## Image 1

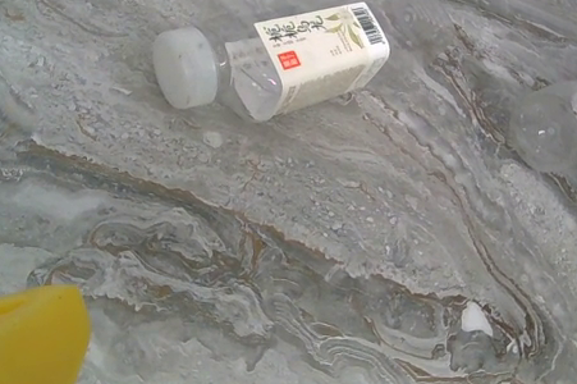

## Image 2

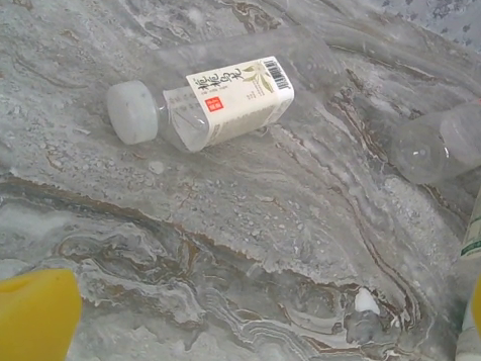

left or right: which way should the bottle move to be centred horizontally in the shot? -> left
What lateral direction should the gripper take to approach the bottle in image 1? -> right
